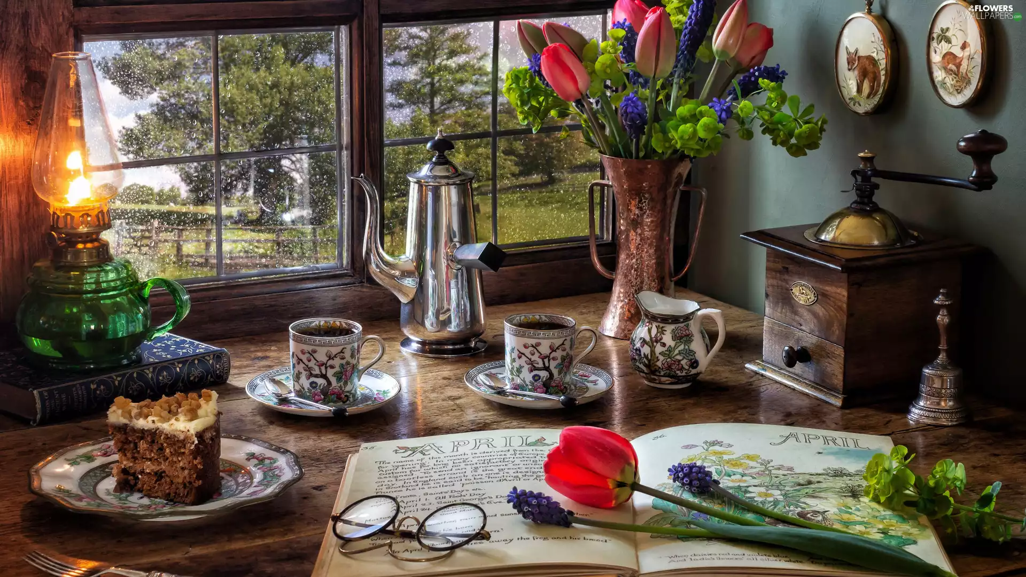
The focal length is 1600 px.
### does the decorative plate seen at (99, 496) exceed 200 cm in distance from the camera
no

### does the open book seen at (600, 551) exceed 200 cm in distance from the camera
no

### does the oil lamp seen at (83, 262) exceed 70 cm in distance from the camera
yes

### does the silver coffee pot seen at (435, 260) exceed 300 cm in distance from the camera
no

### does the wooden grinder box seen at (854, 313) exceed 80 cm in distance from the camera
yes

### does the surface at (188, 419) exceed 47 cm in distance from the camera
yes

